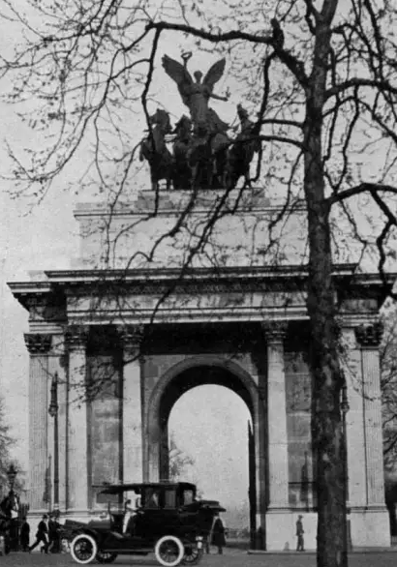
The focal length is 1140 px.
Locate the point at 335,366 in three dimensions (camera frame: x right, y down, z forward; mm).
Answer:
(1398, 845, 11638)

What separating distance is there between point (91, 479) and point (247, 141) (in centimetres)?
3143

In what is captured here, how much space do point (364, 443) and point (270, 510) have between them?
14.4 ft

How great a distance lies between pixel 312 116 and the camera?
12.0m

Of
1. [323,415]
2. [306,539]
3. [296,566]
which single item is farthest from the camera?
[306,539]

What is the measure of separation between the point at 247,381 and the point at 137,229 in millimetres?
7145

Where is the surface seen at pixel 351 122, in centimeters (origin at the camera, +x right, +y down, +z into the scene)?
(182, -192, 1365)

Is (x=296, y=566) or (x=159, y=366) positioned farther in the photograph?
(x=159, y=366)

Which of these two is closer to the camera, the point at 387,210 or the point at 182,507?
the point at 387,210

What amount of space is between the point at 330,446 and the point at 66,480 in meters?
32.1

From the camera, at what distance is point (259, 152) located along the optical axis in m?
13.9

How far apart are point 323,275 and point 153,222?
3158 centimetres

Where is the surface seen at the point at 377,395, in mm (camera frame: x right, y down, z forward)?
(6819, 4269, 43547)

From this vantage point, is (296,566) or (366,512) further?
(366,512)

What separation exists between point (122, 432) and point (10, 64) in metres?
31.1

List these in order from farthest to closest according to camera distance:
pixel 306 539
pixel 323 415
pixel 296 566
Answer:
pixel 306 539, pixel 296 566, pixel 323 415

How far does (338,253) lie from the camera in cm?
1429

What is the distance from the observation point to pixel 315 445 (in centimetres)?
1196

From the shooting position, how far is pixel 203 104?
136 feet

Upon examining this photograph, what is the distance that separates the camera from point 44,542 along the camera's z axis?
37.7 meters

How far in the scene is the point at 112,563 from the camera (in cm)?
2928

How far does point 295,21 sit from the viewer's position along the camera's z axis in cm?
1337

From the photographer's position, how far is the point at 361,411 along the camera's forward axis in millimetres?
42785
